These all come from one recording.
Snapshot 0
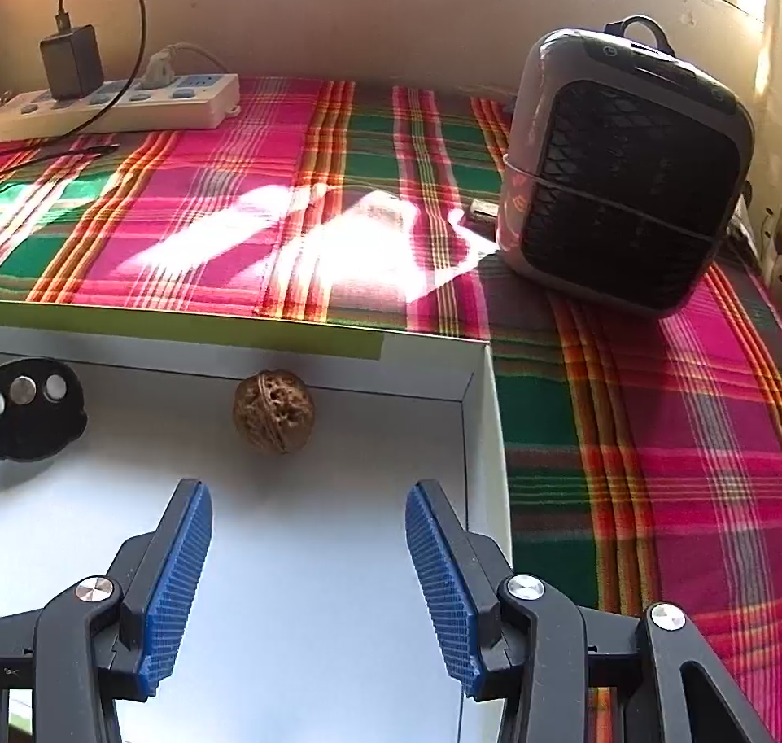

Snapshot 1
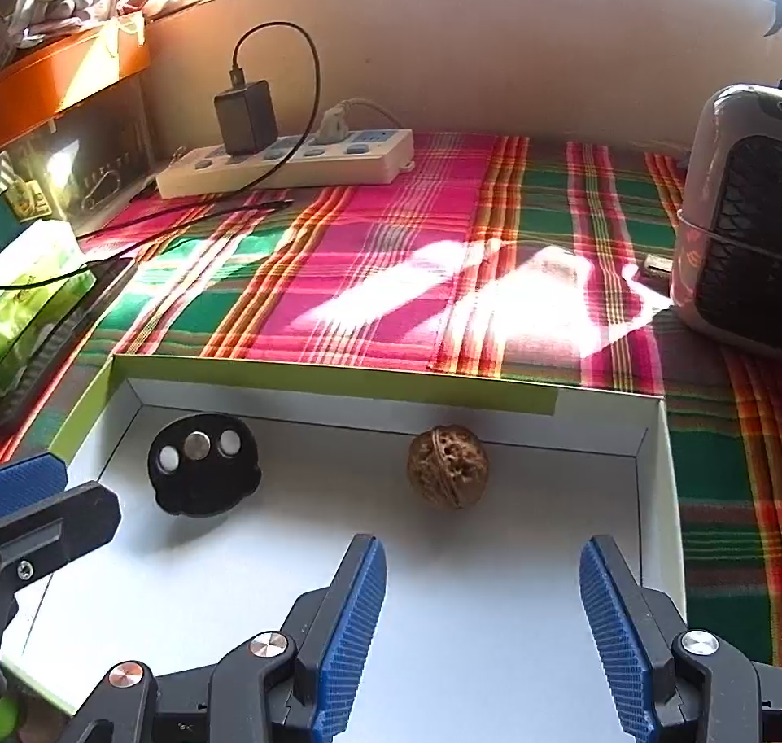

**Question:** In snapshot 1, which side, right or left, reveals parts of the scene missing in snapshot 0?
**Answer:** left

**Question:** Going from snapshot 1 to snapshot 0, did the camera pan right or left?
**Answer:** right

